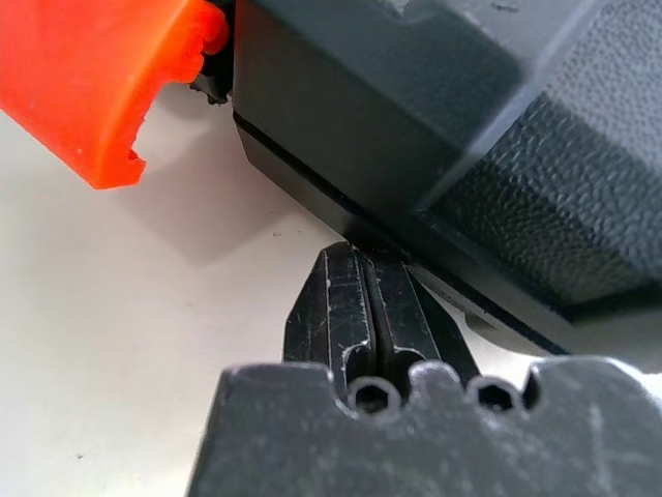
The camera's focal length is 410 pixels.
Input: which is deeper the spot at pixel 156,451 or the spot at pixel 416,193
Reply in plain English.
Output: The spot at pixel 156,451, I'd say.
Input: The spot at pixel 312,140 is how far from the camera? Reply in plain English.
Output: Approximately 6.9 cm.
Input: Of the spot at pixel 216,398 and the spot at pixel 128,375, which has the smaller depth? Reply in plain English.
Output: The spot at pixel 216,398 sits closer.
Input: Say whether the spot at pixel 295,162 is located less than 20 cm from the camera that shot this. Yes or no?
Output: yes
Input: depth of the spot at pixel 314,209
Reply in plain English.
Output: I'd say 9.5 cm.
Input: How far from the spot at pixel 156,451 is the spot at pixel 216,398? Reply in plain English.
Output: It's about 6.3 cm.
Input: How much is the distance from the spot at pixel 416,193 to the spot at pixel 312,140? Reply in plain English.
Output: 2.0 cm or so.
